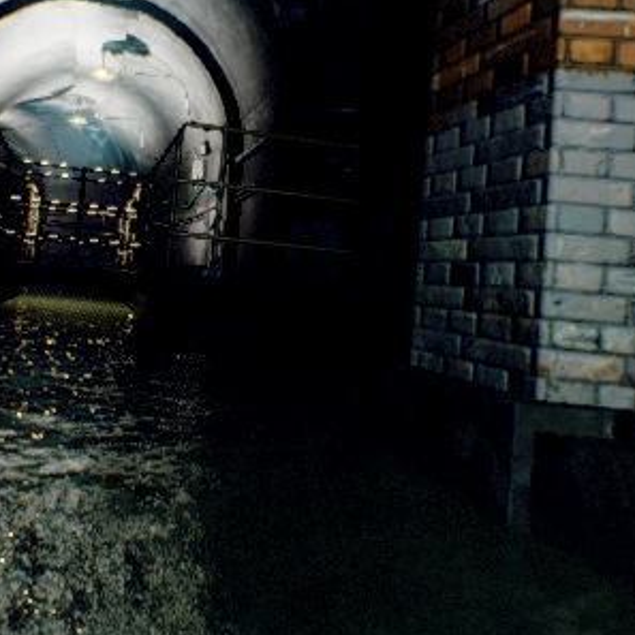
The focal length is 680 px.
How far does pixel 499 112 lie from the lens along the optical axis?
8.51 feet

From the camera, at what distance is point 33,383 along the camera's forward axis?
15.9 ft

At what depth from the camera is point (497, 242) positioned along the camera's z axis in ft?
8.47

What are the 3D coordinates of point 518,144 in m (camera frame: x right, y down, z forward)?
(0.69, -0.63, 2.49)

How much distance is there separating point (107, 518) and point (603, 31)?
236 centimetres

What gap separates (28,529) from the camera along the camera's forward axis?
224 cm

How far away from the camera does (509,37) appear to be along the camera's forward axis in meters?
2.55

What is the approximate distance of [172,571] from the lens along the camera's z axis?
209cm

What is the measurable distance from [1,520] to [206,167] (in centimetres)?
1080

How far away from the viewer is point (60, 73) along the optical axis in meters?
12.8

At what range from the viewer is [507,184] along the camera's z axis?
2.54 meters

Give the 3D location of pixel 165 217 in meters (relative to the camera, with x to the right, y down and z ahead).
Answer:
(-3.68, -2.44, 15.73)

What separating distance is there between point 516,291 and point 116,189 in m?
16.4

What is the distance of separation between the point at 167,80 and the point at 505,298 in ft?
35.9

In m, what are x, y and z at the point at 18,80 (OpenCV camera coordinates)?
(-5.75, -4.55, 11.95)

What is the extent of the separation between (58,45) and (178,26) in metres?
3.22

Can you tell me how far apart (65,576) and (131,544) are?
315mm

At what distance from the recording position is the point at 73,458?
3.10 metres
